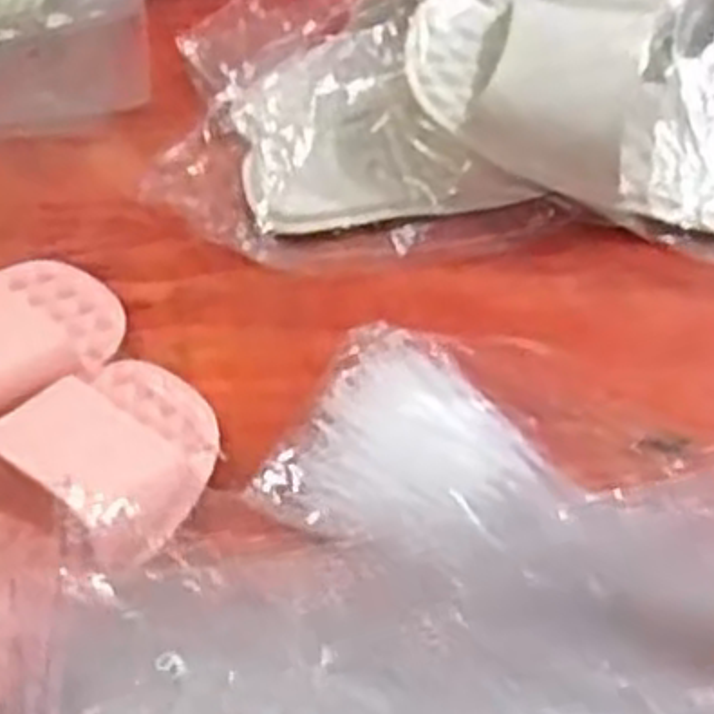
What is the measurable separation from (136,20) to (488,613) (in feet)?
1.685

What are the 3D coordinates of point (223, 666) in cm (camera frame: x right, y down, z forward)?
(-6.1, 14.2, 56.5)

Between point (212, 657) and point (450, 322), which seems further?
point (450, 322)

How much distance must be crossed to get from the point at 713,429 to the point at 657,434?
3.3cm

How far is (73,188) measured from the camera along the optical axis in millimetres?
794

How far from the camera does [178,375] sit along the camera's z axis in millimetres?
683

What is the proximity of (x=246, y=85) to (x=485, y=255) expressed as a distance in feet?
0.675

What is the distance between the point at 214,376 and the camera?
27.30 inches

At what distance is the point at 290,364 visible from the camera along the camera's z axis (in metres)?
0.704

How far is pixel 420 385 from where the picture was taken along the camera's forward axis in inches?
26.69

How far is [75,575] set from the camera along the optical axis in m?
0.573

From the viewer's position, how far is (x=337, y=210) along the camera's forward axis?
76.1 cm

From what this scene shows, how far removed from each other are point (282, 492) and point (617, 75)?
324 mm

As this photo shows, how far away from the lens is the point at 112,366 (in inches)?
26.65

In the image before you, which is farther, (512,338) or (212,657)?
(512,338)

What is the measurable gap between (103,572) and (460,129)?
1.114ft

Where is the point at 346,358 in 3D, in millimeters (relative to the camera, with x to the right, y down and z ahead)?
(-7, 1, 691)

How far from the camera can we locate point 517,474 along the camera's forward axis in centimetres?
64.4

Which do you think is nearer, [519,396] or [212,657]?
[212,657]

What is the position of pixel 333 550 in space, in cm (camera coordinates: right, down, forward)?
(-1.1, 9.1, 58.7)

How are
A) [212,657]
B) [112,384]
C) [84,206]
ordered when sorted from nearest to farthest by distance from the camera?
[212,657] → [112,384] → [84,206]

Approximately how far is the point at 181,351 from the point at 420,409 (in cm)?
14.0

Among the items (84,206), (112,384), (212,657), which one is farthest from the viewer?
(84,206)
